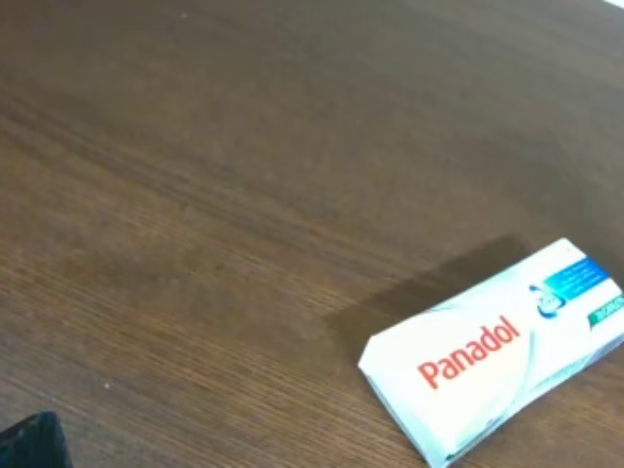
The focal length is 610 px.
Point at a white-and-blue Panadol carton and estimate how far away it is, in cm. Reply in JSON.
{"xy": [459, 367], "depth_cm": 23.0}
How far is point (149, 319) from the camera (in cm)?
24.4
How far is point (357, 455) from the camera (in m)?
0.228
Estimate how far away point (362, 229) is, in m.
0.304
